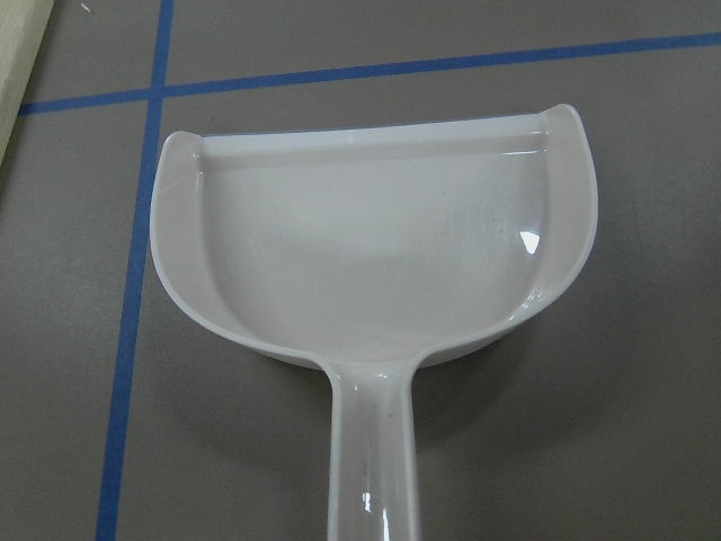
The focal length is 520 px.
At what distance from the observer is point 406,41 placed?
35.3 centimetres

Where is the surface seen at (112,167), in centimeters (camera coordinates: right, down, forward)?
(-15.7, -6.7, 33.0)

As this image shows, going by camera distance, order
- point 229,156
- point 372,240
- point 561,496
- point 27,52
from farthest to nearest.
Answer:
point 27,52
point 229,156
point 372,240
point 561,496

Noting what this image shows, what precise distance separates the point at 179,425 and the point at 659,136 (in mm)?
316

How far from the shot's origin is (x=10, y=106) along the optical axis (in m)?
0.346

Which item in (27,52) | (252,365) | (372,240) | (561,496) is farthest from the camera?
(27,52)

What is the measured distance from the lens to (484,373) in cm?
26.4

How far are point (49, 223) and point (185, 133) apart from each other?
0.099 meters

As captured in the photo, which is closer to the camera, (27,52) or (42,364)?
(42,364)

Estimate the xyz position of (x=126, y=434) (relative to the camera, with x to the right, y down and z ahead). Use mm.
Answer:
(-119, 81, 265)

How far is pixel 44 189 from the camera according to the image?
32.7 centimetres

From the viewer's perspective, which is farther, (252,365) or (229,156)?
(229,156)

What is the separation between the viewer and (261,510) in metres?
0.247

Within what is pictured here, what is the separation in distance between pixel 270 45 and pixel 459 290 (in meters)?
0.217

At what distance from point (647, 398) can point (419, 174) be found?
0.551ft

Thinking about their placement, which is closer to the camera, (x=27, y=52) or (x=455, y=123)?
(x=455, y=123)

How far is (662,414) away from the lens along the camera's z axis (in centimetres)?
25.1

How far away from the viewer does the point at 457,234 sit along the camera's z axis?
0.293 meters

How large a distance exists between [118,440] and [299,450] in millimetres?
92

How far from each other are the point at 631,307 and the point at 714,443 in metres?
0.073

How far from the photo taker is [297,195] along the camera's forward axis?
0.309m

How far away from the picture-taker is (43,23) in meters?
0.380

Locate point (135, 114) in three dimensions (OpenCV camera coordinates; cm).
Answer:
(-14.9, -10.5, 34.6)
